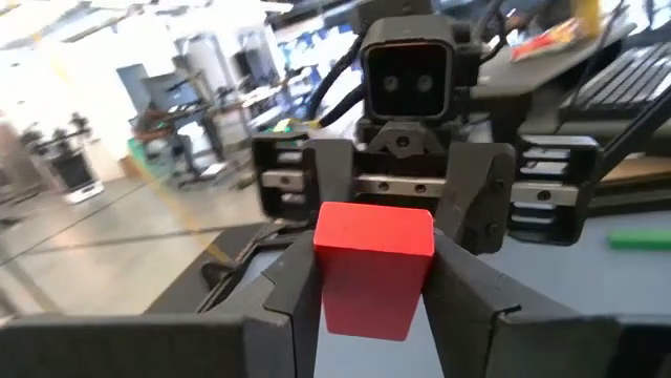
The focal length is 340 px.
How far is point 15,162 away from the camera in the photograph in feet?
14.138

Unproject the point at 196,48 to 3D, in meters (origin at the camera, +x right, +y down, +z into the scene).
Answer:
(-1.928, -1.950, 4.588)

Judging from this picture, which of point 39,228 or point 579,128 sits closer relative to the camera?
point 579,128

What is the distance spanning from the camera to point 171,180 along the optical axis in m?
4.958

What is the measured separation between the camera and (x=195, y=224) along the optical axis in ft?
11.555

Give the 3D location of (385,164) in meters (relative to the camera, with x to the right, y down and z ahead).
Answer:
(0.027, -0.016, 0.196)

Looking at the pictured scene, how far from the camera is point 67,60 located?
421.1 cm

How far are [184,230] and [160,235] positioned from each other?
28.1 centimetres

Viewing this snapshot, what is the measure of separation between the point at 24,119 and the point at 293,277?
582.0 centimetres

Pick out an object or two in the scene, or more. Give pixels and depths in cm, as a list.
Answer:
- red block (374, 267): 9.3 cm

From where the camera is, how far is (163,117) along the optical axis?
15.265 feet

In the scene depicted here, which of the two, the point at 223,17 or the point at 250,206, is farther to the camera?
the point at 223,17

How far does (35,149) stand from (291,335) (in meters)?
5.839

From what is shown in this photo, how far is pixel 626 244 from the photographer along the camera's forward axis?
399mm

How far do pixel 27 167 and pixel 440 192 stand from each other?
587.6 cm

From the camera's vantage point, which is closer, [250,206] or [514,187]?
[514,187]

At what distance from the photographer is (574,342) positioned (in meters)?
0.042

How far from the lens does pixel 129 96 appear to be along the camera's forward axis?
450.6cm
